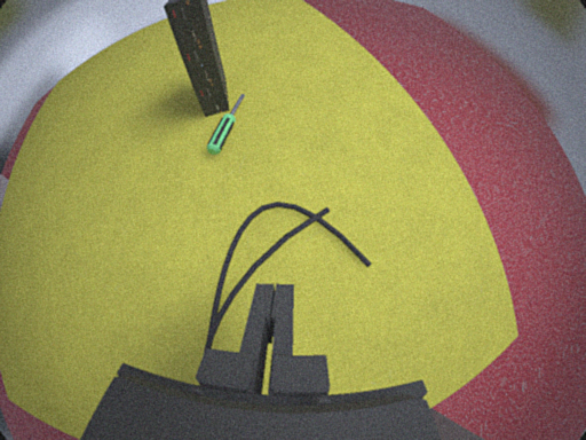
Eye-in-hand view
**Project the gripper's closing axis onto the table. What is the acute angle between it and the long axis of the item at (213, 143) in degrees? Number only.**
77

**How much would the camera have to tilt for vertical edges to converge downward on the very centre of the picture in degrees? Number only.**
20

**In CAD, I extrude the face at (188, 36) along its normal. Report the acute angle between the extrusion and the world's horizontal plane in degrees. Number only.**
0

